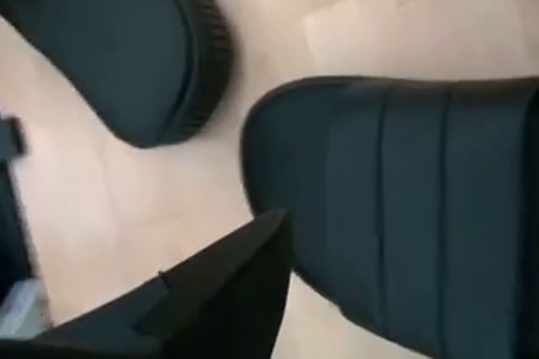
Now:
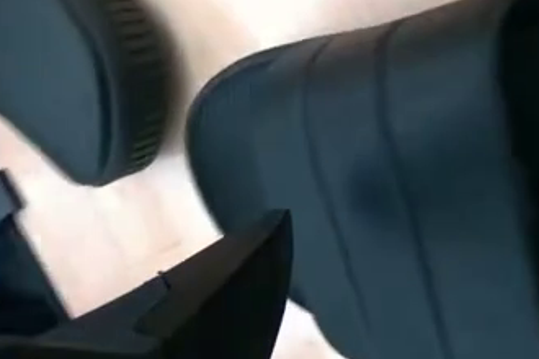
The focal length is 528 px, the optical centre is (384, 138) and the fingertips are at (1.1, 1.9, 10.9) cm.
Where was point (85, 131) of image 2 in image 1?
[152, 100]
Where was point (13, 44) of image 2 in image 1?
[100, 16]
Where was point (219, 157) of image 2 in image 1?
[272, 147]
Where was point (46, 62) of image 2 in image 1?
[131, 38]
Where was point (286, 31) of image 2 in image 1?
[342, 65]
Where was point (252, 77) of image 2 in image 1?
[323, 93]
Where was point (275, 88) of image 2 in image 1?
[355, 105]
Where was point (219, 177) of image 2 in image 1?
[265, 162]
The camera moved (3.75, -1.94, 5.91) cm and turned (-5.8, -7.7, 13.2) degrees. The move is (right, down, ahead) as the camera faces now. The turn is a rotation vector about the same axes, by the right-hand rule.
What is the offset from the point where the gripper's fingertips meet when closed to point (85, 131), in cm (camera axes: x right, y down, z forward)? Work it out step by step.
Match in image 1: (152, 100)
Lens distortion: small
Corrected for the turn = (152, 100) rotated by (5.8, 7.7, -13.2) degrees = (222, 93)
Shift in x = 222 - 85 = 137 px
Pixels from centre = 222 - 384 = -162 px
Depth = (focal length · move right - pixels from centre · move ahead) / shift = (528 · 3.75 - (-162) · 5.91) / 137 = (1980 - (-957.42)) / 137 = 2937.42 / 137 = 21.4 cm
Right of the camera = (x - centre x) · depth / focal length = (85 - 384) · 21.4 / 528 = -12.1 cm
Down from the camera = (y - centre y) · depth / focal length = (131 - 138) · 21.4 / 528 = -0.3 cm
Offset = (right, down, depth) - fingertips = (-12.1, -0.3, 21.4) - (1.1, 1.9, 10.9) = (-13.2, -2.2, 10.5) cm
Is that point where the fingertips would close? no
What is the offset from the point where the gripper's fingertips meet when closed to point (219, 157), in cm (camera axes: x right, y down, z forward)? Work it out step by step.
Match in image 1: (272, 147)
Lens distortion: small
Corrected for the turn = (272, 147) rotated by (5.8, 7.7, -13.2) degrees = (343, 111)
Shift in x = 343 - 219 = 124 px
Pixels from centre = 343 - 384 = -41 px
Depth = (focal length · move right - pixels from centre · move ahead) / shift = (528 · 3.75 - (-41) · 5.91) / 124 = (1980 - (-242.31)) / 124 = 2222.31 / 124 = 17.9 cm
Right of the camera = (x - centre x) · depth / focal length = (219 - 384) · 17.9 / 528 = -5.6 cm
Down from the camera = (y - centre y) · depth / focal length = (157 - 138) · 17.9 / 528 = 0.6 cm
Offset = (right, down, depth) - fingertips = (-5.6, 0.6, 17.9) - (1.1, 1.9, 10.9) = (-6.7, -1.3, 7.0) cm
Is that point where the fingertips would close? no
